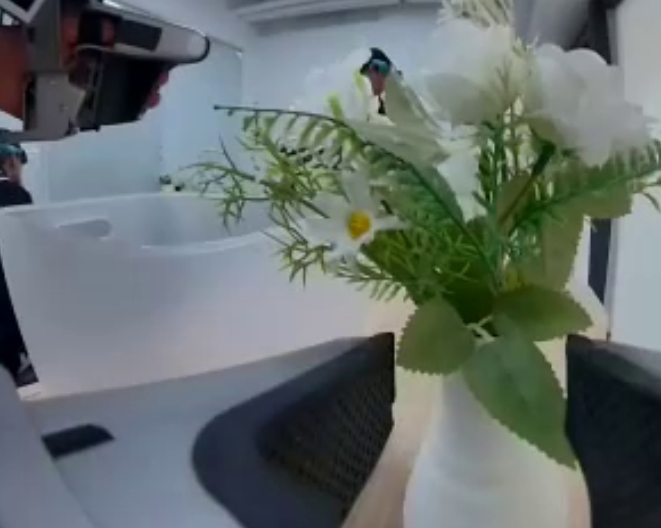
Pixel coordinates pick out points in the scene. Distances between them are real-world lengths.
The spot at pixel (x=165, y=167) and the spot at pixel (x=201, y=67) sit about 1.0 metres from each other.
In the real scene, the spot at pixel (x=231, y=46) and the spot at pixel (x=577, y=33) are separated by 3.5 metres, point to point.
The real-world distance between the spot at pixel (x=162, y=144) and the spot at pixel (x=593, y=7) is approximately 3.5 metres.
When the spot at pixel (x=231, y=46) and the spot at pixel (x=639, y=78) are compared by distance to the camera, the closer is the spot at pixel (x=639, y=78).
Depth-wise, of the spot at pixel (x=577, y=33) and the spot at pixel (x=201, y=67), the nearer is the spot at pixel (x=577, y=33).
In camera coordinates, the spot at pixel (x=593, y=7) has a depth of 0.9 metres.
